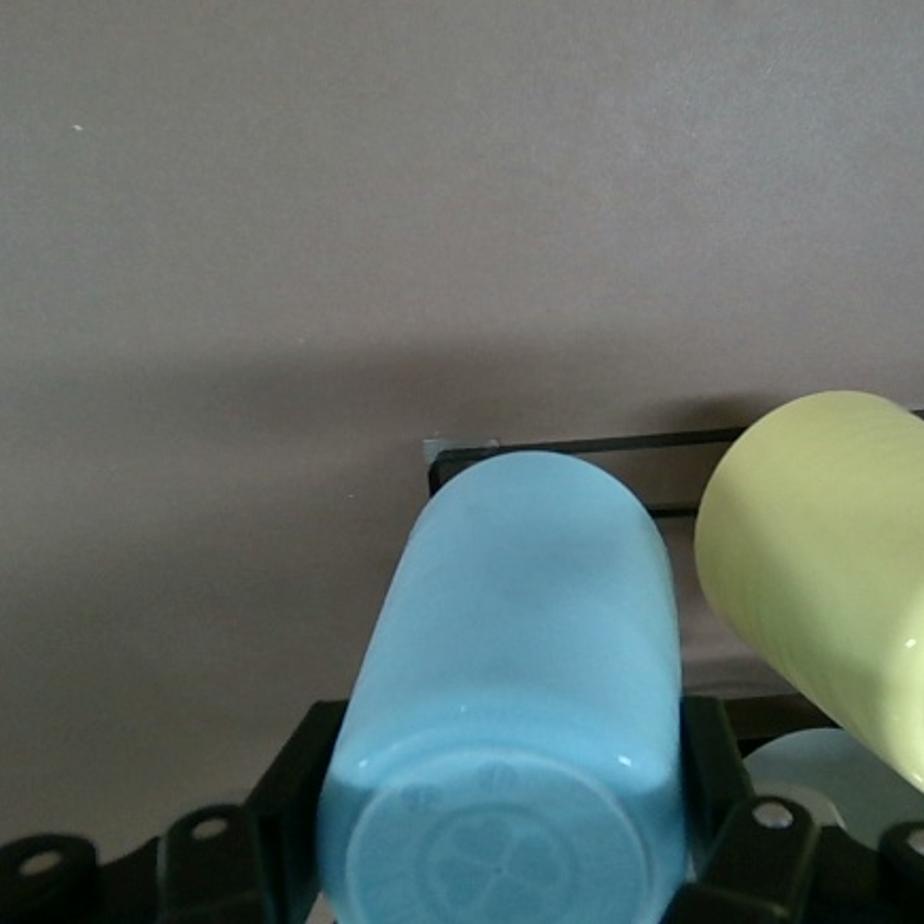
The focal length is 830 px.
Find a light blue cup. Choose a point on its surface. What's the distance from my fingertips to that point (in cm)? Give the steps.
Where the fingertips would meet: pixel (517, 734), depth ≈ 16.4 cm
Light blue cup: pixel (504, 786), depth ≈ 11.5 cm
Forward = object depth − fingertip depth = 11.5 − 16.4 = -4.9 cm
Right of the fingertips ≈ 0.1 cm
Down from the fingertips ≈ -1.1 cm
Total distance = √(forward² + right² + down²) = √((-4.9)² + 0.1² + (-1.1)²) = 5.0 cm
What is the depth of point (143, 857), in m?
0.115
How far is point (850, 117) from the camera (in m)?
0.279
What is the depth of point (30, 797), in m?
0.327
